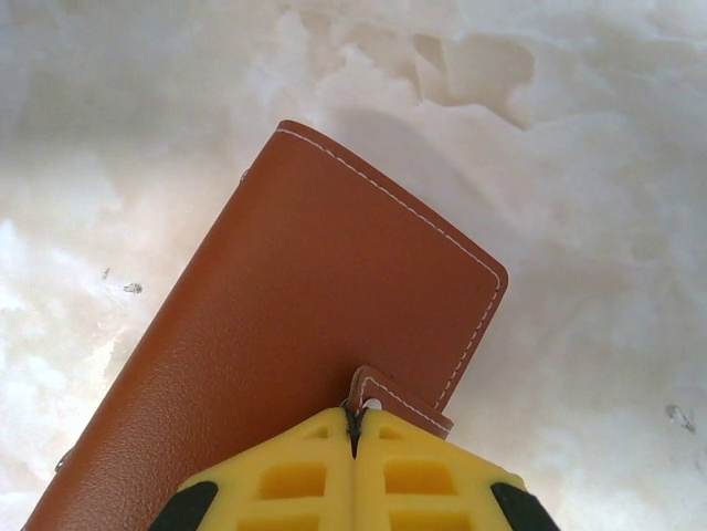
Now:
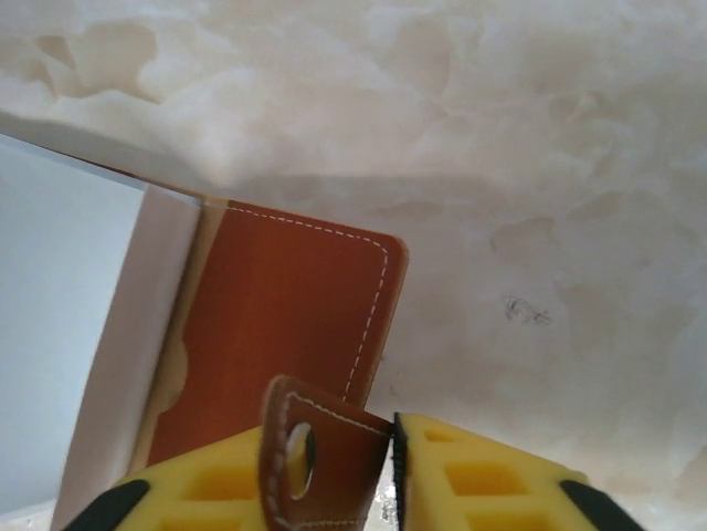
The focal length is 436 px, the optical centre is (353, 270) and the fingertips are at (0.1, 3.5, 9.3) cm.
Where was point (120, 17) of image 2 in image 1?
[503, 32]
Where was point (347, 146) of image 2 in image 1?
[703, 216]
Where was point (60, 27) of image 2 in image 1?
[438, 28]
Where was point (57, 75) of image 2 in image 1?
[426, 77]
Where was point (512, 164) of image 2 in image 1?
out of view
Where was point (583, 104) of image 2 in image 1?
out of view
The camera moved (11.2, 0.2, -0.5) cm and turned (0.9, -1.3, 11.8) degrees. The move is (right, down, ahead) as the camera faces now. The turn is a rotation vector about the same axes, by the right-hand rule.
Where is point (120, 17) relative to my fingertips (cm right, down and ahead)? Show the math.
Match in image 1: (503, 32)
Lens distortion: small
Corrected for the turn = (503, 32) rotated by (-0.9, 1.3, -11.8) degrees = (461, 13)
Parallax in x = 461 - 120 = 341 px
Pixels from centre = 461 - 353 = 108 px
Depth = (focal length * move right - pixels from centre * move ahead) / parallax = (436 * 11.2 - 108 * (-0.5)) / 341 = (4883.2 - (-54)) / 341 = 4937.2 / 341 = 14.5 cm
Right of the camera ≈ -7.9 cm
Down from the camera ≈ -8.5 cm
Offset = (right, down, depth) - fingertips = (-7.9, -8.5, 14.5) - (0.1, 3.5, 9.3) = (-8.0, -12.0, 5.2) cm
Between the fingers? no
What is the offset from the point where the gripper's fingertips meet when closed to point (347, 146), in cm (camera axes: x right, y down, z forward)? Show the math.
Match in image 1: (703, 216)
Lens distortion: small
Corrected for the turn = (703, 216) rotated by (-0.9, 1.3, -11.8) degrees = (700, 150)
Parallax in x = 700 - 347 = 353 px
Pixels from centre = 700 - 353 = 347 px
Depth = (focal length * move right - pixels from centre * move ahead) / parallax = (436 * 11.2 - 347 * (-0.5)) / 353 = (4883.2 - (-173.5)) / 353 = 5056.7 / 353 = 14.3 cm
Right of the camera = (x - centre x) * depth / focal length = (347 - 353) * 14.3 / 436 = -0.2 cm
Down from the camera = (y - centre y) * depth / focal length = (146 - 270) * 14.3 / 436 = -4.1 cm
Offset = (right, down, depth) - fingertips = (-0.2, -4.1, 14.3) - (0.1, 3.5, 9.3) = (-0.3, -7.6, 5.0) cm
Between the fingers? no
